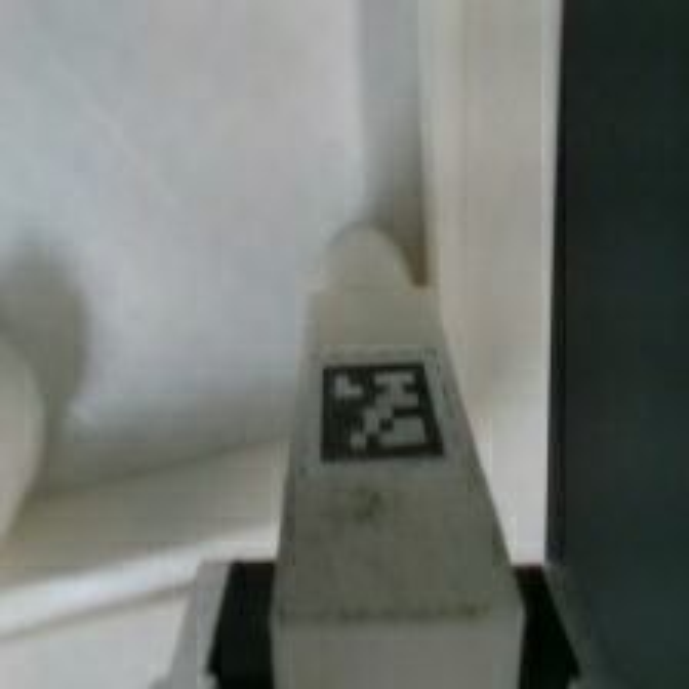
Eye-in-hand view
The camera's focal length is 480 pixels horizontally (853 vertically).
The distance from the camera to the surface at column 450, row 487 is 7 cm.
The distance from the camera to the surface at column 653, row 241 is 15 cm.
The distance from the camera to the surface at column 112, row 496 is 16 cm.
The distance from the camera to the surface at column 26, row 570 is 14 cm.
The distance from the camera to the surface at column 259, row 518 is 14 cm.
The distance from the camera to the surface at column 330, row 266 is 14 cm.
